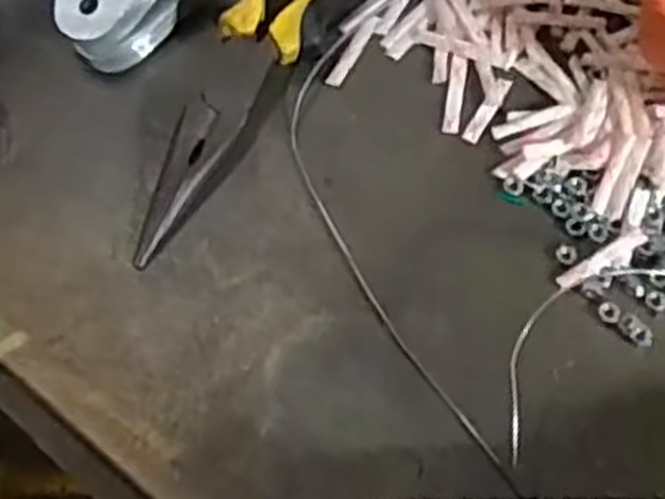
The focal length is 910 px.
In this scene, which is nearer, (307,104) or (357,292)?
(357,292)

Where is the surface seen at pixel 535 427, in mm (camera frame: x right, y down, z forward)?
(64, 55, 287)

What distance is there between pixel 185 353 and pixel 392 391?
70 mm

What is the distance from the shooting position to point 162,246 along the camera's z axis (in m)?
0.327

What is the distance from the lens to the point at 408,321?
30.7 cm

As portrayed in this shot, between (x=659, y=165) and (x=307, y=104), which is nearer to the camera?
(x=659, y=165)

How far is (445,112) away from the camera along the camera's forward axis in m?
0.335

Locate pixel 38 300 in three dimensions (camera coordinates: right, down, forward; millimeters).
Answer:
(-101, 17, 321)

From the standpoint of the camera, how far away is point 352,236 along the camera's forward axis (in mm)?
321

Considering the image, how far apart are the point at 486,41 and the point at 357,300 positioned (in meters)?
0.114

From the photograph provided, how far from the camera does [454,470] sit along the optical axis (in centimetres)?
28.3

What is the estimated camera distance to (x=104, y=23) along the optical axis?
34.7 centimetres

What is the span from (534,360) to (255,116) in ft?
0.442

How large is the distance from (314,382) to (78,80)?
0.520 feet

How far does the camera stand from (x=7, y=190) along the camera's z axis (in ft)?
1.125

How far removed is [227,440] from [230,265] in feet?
0.196

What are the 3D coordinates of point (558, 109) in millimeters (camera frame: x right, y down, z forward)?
(83, -52, 327)

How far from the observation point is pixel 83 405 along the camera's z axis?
1.010 ft

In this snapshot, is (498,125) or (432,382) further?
(498,125)

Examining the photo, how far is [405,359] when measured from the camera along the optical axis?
301mm

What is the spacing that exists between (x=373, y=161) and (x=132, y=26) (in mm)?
109
